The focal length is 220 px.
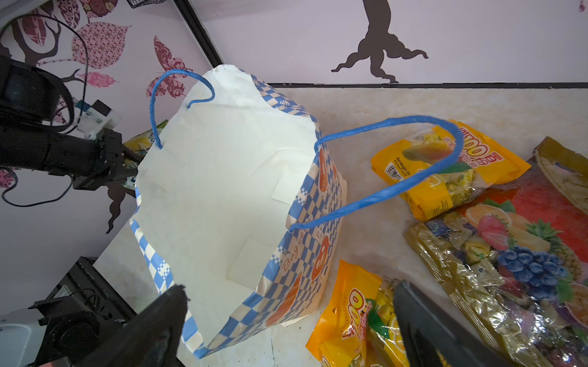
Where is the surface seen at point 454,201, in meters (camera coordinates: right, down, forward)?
(0.233, 0.024, 0.321)

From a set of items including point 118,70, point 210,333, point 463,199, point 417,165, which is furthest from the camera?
point 118,70

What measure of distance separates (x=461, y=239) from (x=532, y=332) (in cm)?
10.2

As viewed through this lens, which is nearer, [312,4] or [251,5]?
[312,4]

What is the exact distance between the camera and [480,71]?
1.658ft

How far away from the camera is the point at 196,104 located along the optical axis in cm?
30.5

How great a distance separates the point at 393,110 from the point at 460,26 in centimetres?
20.4

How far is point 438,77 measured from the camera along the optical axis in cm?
55.2

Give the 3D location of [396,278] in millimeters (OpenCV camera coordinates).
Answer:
(159, 137, 348)

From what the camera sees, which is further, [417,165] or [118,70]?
[118,70]

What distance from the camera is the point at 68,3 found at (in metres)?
0.471

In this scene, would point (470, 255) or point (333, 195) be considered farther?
point (470, 255)

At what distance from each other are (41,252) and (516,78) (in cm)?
120.3

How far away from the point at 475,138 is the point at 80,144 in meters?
0.628

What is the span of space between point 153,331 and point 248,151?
1.121 ft

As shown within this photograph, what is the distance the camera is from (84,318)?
13.63 inches

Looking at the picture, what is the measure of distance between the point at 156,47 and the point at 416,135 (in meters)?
0.772

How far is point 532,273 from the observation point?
0.870 feet

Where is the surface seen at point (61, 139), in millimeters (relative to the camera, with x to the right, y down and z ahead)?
(-344, -60, 307)

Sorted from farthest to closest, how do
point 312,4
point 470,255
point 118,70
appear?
point 118,70 > point 312,4 > point 470,255

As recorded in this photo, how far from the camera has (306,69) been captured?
0.697 meters

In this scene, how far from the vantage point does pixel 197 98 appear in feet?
1.003

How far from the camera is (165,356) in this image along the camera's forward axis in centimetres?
8.3
